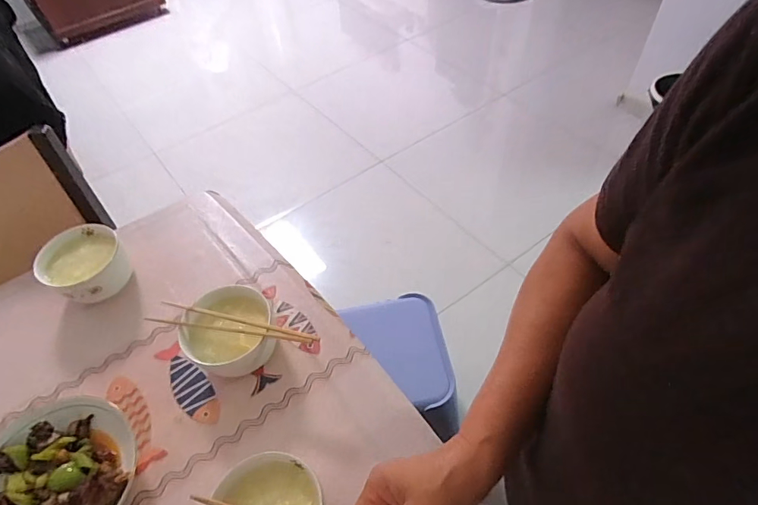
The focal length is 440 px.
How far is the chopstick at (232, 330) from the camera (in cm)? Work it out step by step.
Opposite edges: (147, 318), (318, 341)
Actual size: about 23.0 cm
Size in the image = sqrt((318 - 147)^2 + (341 - 318)^2) = 173 px
Distance = focal length * actual size / size in the image = 440 * 23.0 / 173 = 58.5 cm
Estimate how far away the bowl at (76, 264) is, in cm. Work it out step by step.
Opposite edges: (32, 268), (132, 268)
Actual size: about 16.0 cm
Size in the image = 132 - 32 = 100 px
Distance = focal length * actual size / size in the image = 440 * 16.0 / 100 = 70.4 cm
